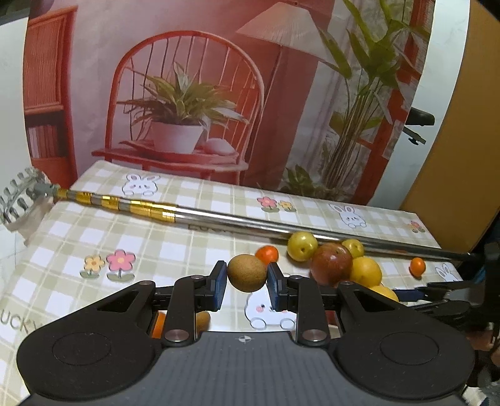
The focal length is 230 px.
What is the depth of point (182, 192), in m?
0.446
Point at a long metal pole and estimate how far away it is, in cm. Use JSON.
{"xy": [162, 212], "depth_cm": 35.4}
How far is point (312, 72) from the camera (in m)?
0.525
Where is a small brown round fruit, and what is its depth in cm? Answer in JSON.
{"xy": [247, 272], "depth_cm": 14.7}
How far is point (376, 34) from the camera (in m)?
0.448
